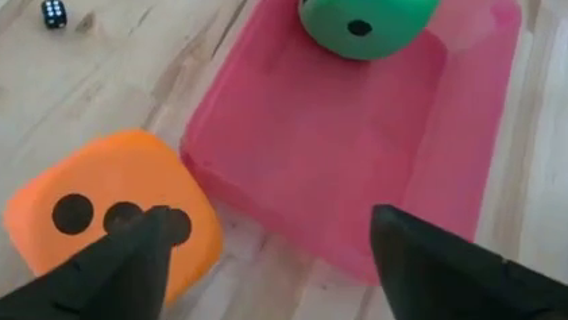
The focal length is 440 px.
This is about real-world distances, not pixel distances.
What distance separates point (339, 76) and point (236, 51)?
0.09m

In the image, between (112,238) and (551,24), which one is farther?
(551,24)

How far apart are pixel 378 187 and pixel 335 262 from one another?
7.0 centimetres

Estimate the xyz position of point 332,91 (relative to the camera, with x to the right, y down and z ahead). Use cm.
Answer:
(3.7, -5.4, 34.9)

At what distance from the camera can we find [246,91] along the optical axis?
0.32 metres

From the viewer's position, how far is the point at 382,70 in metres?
0.38

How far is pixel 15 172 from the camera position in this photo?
240 mm

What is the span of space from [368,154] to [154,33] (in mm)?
185

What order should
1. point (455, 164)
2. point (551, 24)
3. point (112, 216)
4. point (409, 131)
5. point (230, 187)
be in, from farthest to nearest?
1. point (551, 24)
2. point (409, 131)
3. point (455, 164)
4. point (230, 187)
5. point (112, 216)

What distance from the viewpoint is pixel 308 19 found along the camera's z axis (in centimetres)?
33.2

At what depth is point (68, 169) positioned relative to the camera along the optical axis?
0.600 ft

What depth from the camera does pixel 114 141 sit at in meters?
0.20

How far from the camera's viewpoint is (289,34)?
34.5 cm

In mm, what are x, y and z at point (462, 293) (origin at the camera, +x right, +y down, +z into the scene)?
(29, 22, 75)

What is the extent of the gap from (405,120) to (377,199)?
7.5cm

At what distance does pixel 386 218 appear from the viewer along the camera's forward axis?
102 mm

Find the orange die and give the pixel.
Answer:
[103,222]

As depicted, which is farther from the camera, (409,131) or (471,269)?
(409,131)
